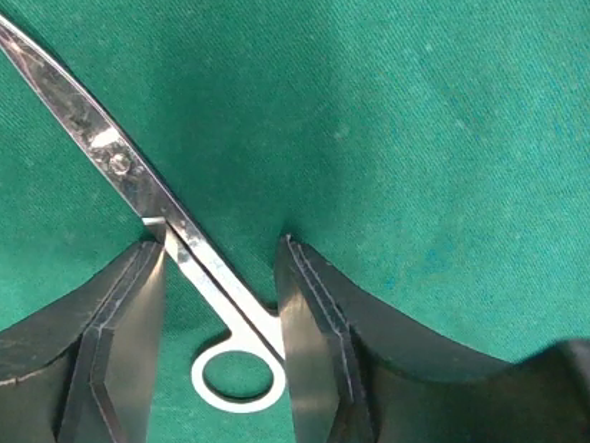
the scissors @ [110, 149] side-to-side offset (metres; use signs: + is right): -0.023
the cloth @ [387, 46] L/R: right
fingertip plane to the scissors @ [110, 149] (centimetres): 1.0
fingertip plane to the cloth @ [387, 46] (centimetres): 2.0
